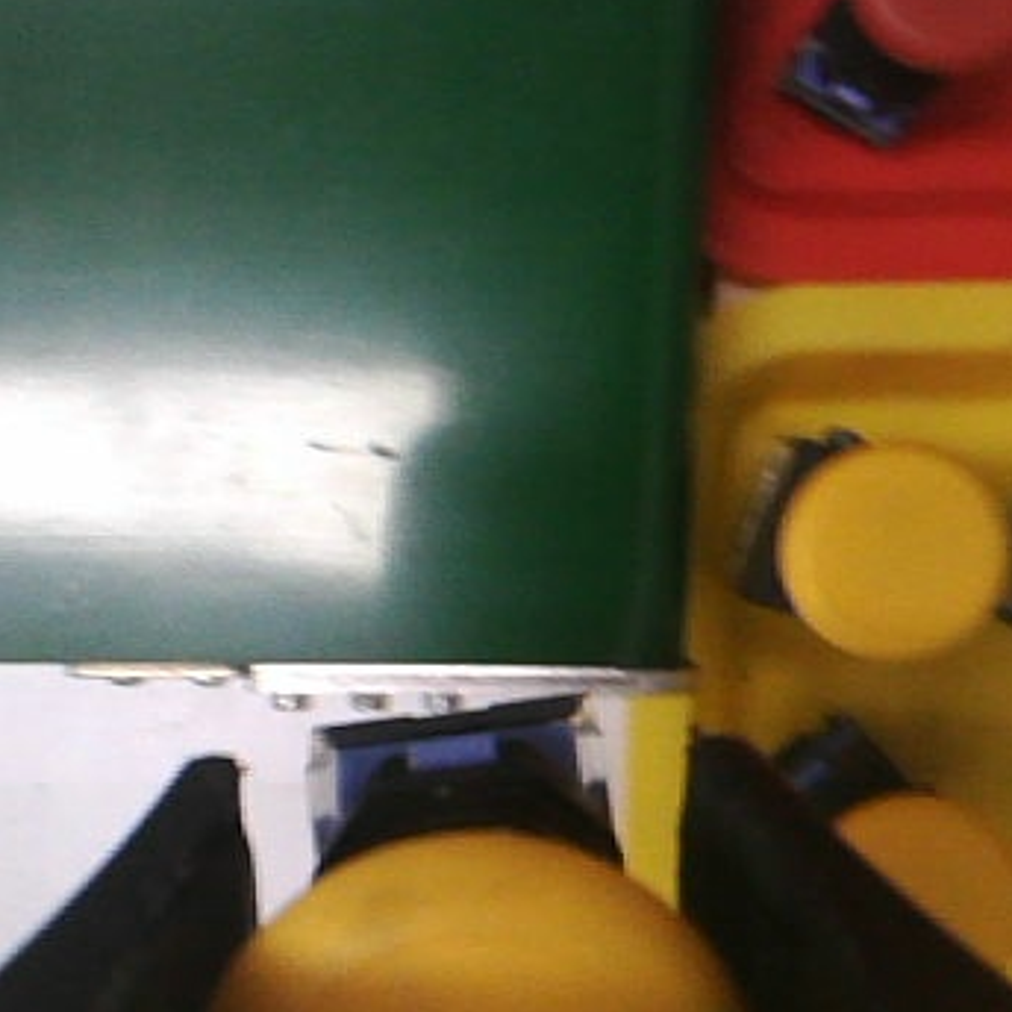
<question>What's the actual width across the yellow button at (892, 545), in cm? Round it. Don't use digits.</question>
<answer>four centimetres</answer>
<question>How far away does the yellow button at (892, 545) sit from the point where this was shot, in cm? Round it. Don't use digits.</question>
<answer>twenty-five centimetres</answer>
